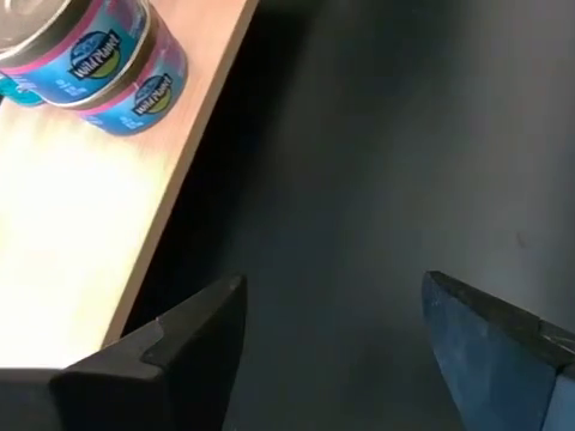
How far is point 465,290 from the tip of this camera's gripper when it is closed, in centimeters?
3.4

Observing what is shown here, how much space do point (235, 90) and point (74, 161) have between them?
12.3 centimetres

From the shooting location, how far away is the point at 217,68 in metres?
0.253

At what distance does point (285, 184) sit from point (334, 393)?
0.128m

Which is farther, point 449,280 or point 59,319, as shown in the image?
point 59,319

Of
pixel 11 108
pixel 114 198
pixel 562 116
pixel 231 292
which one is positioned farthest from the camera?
pixel 11 108

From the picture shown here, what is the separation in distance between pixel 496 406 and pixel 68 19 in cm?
22.4

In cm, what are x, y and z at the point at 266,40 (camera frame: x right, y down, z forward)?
(-1.6, -13.3, 29.5)

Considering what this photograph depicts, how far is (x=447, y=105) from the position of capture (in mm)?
230

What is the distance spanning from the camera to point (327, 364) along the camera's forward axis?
8.35 inches

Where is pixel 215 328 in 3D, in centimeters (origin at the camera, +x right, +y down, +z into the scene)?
(-1.4, 2.2, 7.6)

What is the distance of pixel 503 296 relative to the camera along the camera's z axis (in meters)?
0.191

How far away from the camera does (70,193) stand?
26.5cm

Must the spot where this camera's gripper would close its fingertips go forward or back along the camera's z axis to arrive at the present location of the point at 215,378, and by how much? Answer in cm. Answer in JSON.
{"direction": "back", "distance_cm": 3.1}

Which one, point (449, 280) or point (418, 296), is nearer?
point (449, 280)

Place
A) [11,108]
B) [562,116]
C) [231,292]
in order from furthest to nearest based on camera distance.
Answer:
[11,108], [562,116], [231,292]

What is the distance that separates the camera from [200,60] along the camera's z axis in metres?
0.258

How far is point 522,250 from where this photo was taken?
0.194 meters

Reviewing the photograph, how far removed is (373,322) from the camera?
210 mm

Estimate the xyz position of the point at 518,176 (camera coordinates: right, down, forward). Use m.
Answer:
(0.125, -0.021, 0.204)

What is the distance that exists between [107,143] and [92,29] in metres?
0.087

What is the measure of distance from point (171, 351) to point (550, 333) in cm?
6.5

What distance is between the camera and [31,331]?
242mm

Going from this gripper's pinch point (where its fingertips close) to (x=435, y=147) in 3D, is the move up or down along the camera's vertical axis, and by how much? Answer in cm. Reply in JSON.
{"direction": "up", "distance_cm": 6.0}

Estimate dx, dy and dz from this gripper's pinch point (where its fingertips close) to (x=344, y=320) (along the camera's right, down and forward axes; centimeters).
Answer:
(1.8, 3.9, 10.7)

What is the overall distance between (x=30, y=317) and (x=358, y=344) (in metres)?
0.203
